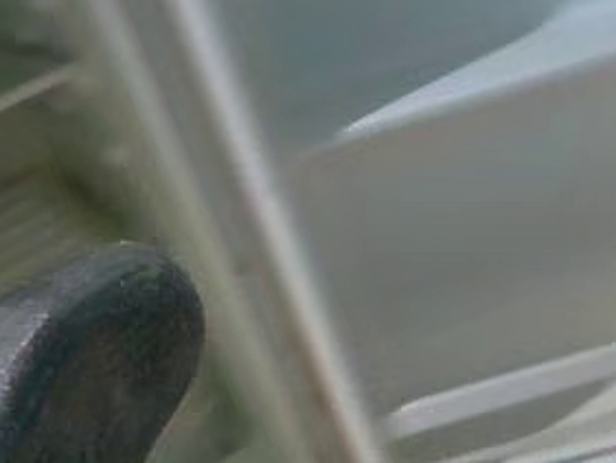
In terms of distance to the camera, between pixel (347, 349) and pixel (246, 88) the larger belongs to pixel (347, 349).
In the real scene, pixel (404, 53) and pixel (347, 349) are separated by 201 mm, point to point.
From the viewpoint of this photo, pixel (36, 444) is 69 mm away.
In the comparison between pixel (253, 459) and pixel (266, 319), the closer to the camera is pixel (266, 319).
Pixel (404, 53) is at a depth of 561 mm.
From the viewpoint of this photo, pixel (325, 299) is 588 mm away.
